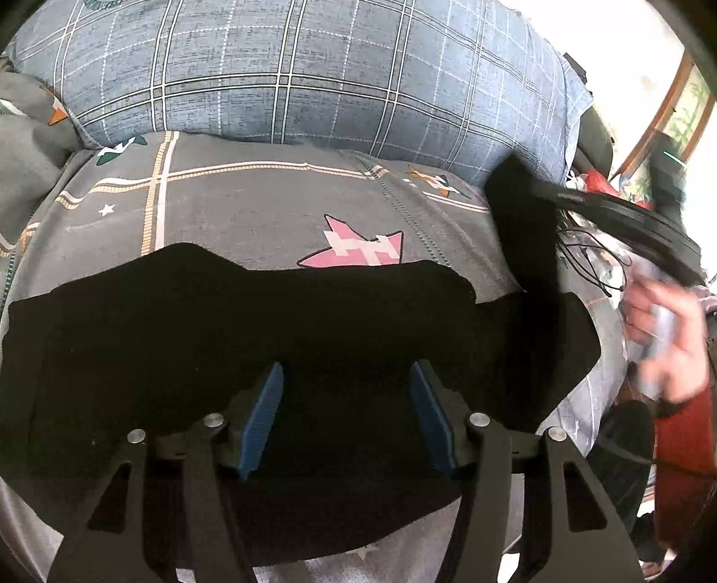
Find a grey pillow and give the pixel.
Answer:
(25, 131)

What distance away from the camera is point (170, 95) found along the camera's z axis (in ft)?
0.68

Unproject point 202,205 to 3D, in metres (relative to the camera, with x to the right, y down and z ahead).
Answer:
(-0.123, -0.068, 0.189)

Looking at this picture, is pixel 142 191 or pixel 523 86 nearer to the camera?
pixel 142 191

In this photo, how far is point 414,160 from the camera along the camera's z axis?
0.43 metres

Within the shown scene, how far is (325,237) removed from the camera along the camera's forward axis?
21.0 centimetres

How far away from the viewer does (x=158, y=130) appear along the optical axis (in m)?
0.23

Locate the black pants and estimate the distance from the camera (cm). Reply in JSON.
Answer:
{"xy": [252, 323], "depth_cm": 12.9}

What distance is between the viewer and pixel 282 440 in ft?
0.35

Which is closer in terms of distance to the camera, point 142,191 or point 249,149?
point 142,191

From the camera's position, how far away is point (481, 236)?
0.31m

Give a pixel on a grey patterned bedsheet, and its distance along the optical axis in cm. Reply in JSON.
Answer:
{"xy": [252, 201], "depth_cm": 21.0}

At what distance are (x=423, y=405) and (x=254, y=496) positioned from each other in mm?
80

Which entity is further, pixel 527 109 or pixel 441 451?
pixel 527 109

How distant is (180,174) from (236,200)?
0.245 feet

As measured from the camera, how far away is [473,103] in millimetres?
381

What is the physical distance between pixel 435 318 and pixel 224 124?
323 mm

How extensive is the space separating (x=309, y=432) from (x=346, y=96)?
37.9 cm

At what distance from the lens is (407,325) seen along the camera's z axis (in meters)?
0.16

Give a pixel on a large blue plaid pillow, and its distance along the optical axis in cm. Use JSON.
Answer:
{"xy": [314, 69], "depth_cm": 26.7}

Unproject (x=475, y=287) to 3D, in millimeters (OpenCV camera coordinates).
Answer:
(107, -4, 242)
